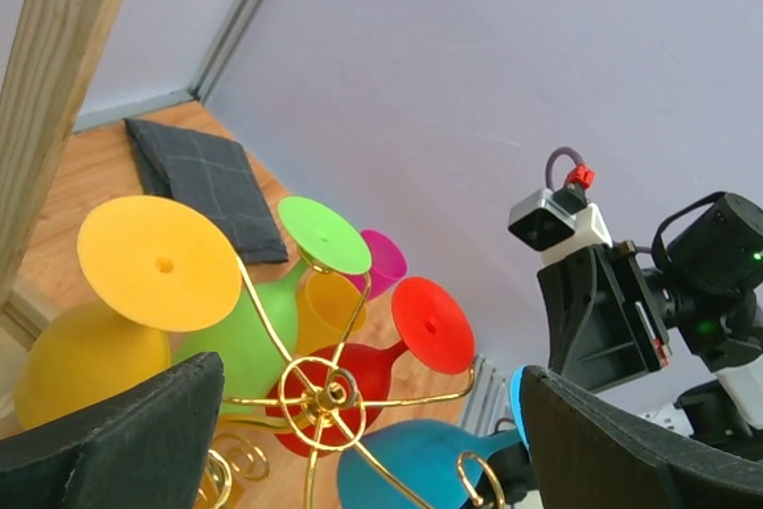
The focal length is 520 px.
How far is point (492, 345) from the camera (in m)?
1.003
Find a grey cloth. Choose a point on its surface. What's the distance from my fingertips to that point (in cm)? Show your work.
Where the fingertips would meet: pixel (366, 367), depth ≈ 14.9 cm
Grey cloth: pixel (200, 169), depth ≈ 76.1 cm
Forward = object depth - fingertip depth = 76.1 - 14.9 = 61.2 cm
Right of the fingertips ≈ -24.9 cm
Down from the fingertips ≈ -21.6 cm
Distance = √(forward² + right² + down²) = √(61.2² + (-24.9)² + (-21.6)²) = 69.5 cm
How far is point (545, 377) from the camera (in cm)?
12.9
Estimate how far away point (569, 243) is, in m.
0.417
